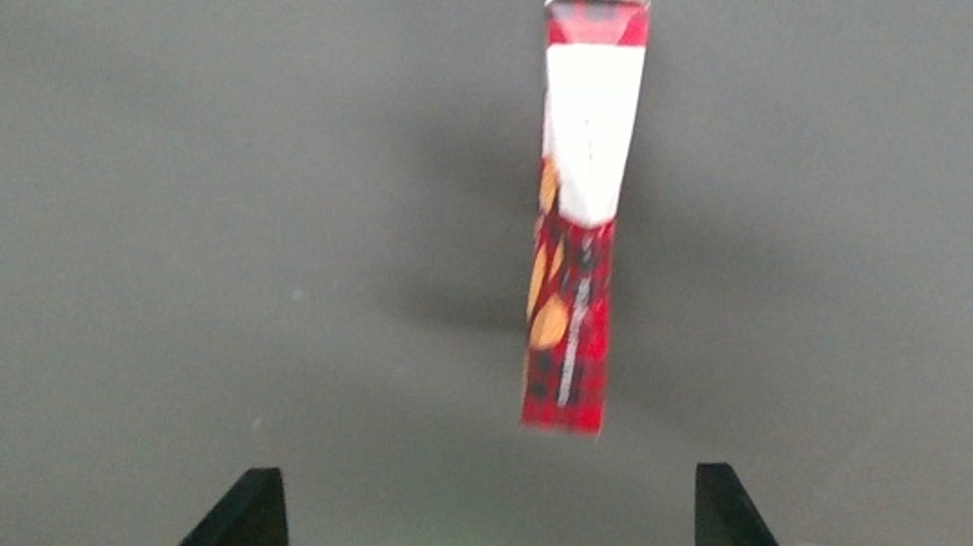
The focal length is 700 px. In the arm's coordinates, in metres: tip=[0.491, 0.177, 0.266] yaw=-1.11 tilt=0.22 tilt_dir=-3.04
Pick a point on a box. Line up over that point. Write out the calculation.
Box: at (577, 239)
Where the gripper would land: (537, 217)
Offset right in the picture ~ 0.019 m
Offset up in the picture ~ -0.005 m
Picture right, in the arm's axes = (cos(yaw), sin(yaw)) = (cos(-1.11), sin(-1.11)) = (0.445, -0.896)
Picture up, in the arm's axes = (-sin(yaw), cos(yaw)) = (0.896, 0.445)
Move = offset right * picture right + offset up * picture up = 0.019 * (0.445, -0.896) + (-0.005) * (0.896, 0.445) = (0.004, -0.019) m
Target = tip + move = (0.491, 0.177) + (0.004, -0.019) = (0.495, 0.158) m
Length of the move = sqrt(0.004**2 + (-0.019)**2) = 0.019 m
Already lined up (within 0.02 m)? 0.019 < 0.02, so yes
